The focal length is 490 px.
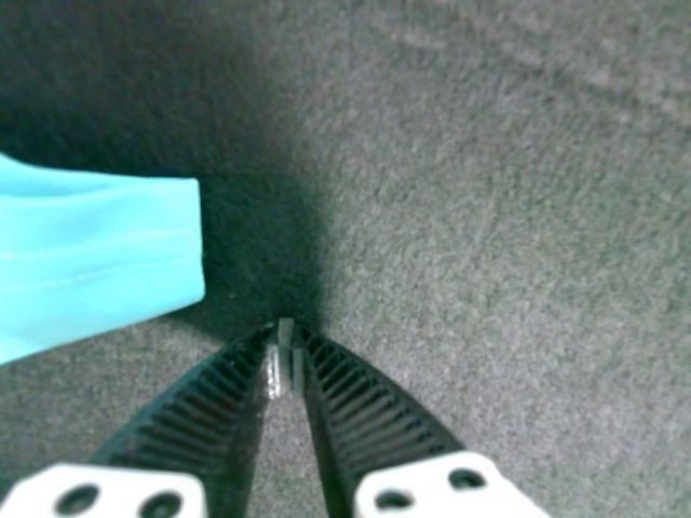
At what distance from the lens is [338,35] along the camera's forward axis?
0.424ft

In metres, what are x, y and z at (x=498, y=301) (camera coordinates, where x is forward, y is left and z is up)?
(0.148, -0.050, -0.015)

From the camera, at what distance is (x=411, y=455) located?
0.083 metres

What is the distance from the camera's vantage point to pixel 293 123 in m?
0.135

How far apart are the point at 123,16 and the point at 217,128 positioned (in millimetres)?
36

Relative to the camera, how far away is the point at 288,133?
0.136 m

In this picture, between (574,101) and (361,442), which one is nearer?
(361,442)

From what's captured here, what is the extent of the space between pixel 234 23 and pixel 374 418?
10.3 centimetres

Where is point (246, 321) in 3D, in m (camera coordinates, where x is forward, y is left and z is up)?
(0.150, 0.027, -0.021)

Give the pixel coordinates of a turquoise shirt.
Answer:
(93, 260)

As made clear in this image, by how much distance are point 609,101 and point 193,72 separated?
0.112 meters

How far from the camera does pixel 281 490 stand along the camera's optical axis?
0.543 feet

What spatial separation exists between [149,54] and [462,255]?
0.337ft

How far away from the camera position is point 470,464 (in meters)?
0.078

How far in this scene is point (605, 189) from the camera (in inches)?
5.47

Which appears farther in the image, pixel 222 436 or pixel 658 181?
pixel 658 181

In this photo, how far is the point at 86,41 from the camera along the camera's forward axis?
130mm
